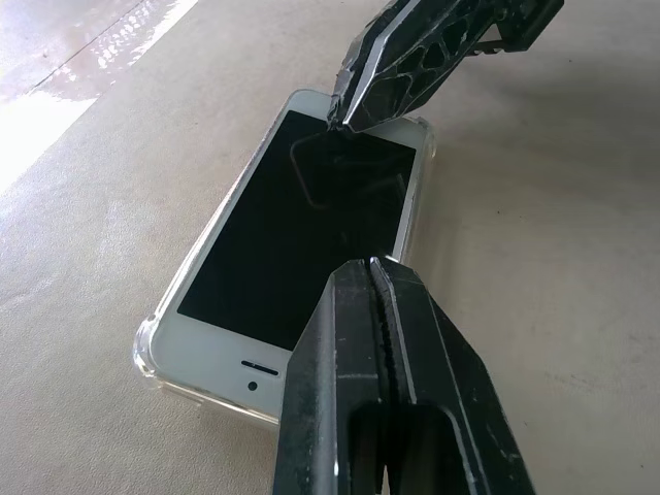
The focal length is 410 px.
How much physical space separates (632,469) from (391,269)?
82 millimetres

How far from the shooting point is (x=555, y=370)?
0.113 meters

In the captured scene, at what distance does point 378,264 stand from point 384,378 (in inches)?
1.32

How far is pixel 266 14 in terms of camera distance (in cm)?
21.2

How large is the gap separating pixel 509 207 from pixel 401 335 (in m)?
0.099

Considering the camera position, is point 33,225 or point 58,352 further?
point 33,225

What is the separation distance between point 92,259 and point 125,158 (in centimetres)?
4.6

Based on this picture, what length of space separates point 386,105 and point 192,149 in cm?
7.5

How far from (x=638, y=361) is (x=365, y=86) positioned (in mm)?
116

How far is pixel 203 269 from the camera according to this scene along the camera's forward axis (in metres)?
0.111

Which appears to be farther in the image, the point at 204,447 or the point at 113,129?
the point at 113,129

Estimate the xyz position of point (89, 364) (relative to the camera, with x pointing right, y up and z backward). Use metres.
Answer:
(-0.065, -0.031, -0.109)

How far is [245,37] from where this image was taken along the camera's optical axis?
0.656 feet

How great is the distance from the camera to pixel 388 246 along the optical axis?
117mm

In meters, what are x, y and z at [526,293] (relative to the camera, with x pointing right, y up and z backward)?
(0.061, -0.014, -0.125)

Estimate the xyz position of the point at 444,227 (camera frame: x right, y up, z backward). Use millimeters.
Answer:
(39, 7, -138)

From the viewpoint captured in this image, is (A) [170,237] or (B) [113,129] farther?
(B) [113,129]

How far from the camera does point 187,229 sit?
13.4 centimetres

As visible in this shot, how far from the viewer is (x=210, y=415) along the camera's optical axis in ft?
0.331

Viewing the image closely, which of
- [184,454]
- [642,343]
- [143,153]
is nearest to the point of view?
[184,454]

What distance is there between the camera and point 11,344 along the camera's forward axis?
111 mm

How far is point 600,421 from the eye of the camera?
0.347ft

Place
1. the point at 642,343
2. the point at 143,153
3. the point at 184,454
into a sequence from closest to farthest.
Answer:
the point at 184,454 < the point at 642,343 < the point at 143,153
